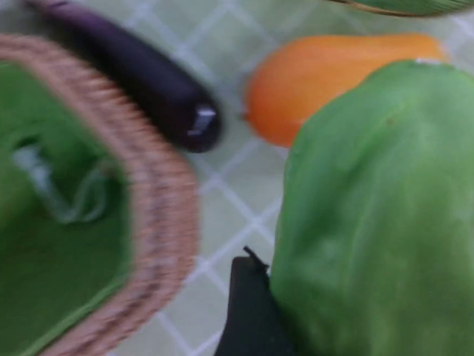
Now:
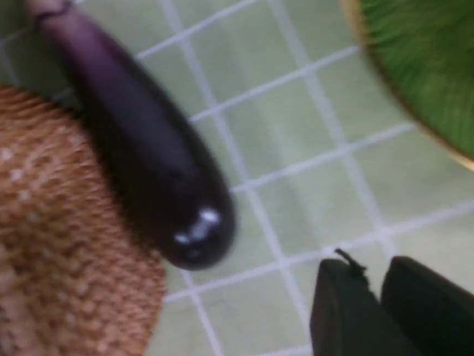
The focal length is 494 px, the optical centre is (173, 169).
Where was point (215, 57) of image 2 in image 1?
[199, 12]
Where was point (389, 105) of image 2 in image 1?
[322, 6]
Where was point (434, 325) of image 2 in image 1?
on the gripper
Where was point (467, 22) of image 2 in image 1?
out of view
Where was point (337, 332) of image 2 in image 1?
on the gripper
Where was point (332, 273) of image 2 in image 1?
on the gripper
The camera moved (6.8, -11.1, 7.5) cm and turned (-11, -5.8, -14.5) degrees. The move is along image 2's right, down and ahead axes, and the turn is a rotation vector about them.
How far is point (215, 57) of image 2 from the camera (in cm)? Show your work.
In image 1: (199, 12)
Lens distortion: small
Without the rotation = (199, 12) rotated by (11, 5.8, 14.5) degrees = (309, -83)
Shift in y = -83 − 57 = -140 px
Pixels from centre = -83 − 169 = -252 px
Depth = (focal length × move down − pixels from centre × move ahead) / shift = (494 × (-11.1) − (-252) × 7.5) / (-140) = (-5483.4 − (-1890)) / (-140) = -3593.4 / (-140) = 25.7 cm
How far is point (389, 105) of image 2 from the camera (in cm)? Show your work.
In image 1: (322, 6)
Lens distortion: small
Without the rotation = (322, 6) rotated by (11, 5.8, 14.5) degrees = (447, -60)
Shift in y = -60 − 105 = -165 px
Pixels from centre = -60 − 169 = -229 px
Depth = (focal length × move down − pixels from centre × move ahead) / shift = (494 × (-11.1) − (-229) × 7.5) / (-165) = (-5483.4 − (-1717.5)) / (-165) = -3765.9 / (-165) = 22.8 cm
